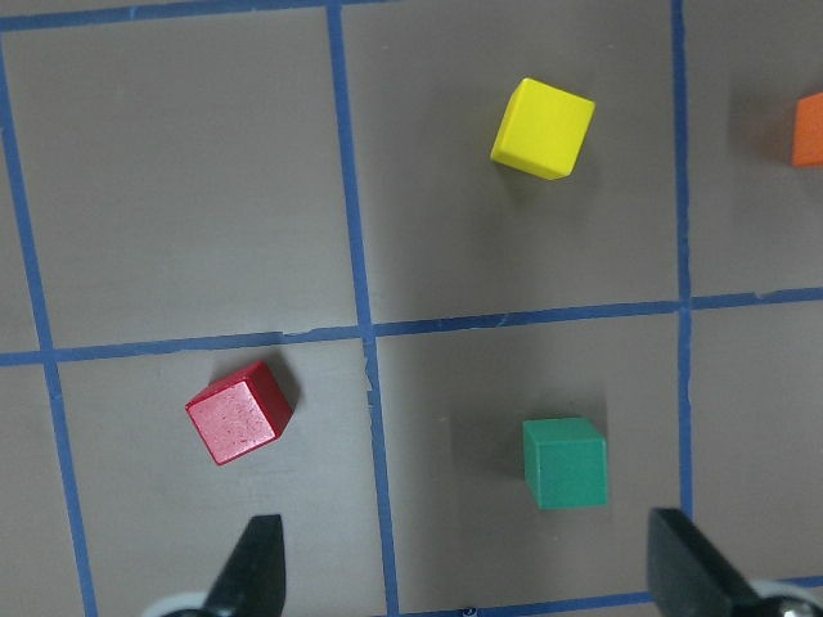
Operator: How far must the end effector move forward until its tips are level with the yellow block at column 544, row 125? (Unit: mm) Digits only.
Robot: 207
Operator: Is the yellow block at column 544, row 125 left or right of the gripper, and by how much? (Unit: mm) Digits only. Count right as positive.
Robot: 64
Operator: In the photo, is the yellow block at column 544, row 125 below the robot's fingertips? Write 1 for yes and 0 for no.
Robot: 0
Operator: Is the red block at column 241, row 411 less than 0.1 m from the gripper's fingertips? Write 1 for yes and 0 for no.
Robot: 0
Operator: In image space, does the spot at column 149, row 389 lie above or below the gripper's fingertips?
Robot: above
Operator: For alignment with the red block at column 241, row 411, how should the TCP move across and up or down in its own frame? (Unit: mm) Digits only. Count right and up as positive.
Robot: (-123, -29)
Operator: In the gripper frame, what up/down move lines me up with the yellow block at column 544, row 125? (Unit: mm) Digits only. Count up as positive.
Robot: 146
